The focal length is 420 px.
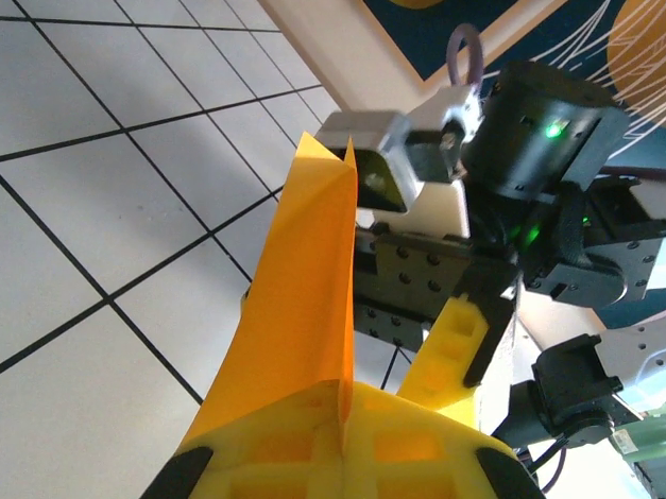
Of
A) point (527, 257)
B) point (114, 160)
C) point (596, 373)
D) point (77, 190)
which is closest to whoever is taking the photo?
point (527, 257)

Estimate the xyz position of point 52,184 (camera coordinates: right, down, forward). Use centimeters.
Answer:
(-17.0, -3.9, 25.1)

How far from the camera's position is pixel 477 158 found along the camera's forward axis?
0.695ft

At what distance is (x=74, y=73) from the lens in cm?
31.0

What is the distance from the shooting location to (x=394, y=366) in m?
0.410

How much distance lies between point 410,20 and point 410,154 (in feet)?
1.821

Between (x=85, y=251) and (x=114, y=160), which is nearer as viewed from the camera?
(x=85, y=251)

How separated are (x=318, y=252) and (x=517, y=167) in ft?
0.419

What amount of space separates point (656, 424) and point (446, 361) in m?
0.627

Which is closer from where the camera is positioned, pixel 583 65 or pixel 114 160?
pixel 114 160

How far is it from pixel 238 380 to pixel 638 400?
40.1 cm

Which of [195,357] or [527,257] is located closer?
[527,257]

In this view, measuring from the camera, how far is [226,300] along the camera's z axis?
0.303 m

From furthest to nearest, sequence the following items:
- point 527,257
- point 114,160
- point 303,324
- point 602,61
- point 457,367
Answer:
point 602,61 > point 114,160 > point 527,257 > point 457,367 > point 303,324

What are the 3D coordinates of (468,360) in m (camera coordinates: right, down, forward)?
(0.049, 0.040, 0.151)

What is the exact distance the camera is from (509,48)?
596 millimetres

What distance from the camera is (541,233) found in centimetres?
22.7

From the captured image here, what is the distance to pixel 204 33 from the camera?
46.8cm

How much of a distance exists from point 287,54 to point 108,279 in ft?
1.552

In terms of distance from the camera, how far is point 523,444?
1.436 feet

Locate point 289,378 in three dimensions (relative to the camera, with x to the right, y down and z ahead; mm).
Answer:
(-12, 36, 116)

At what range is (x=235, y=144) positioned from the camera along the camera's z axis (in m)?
0.406
